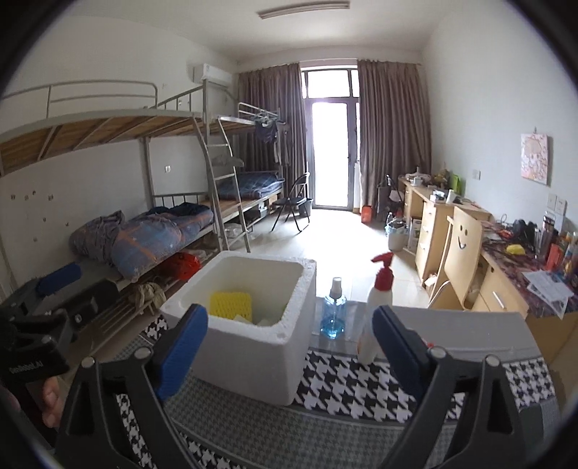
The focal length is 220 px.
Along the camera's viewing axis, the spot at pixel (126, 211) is 1.91 m out.
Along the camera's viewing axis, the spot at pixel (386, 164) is 3.12 m out.
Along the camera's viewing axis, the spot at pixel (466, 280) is 0.81 m out.
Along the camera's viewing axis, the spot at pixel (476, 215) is 1.26 m out.
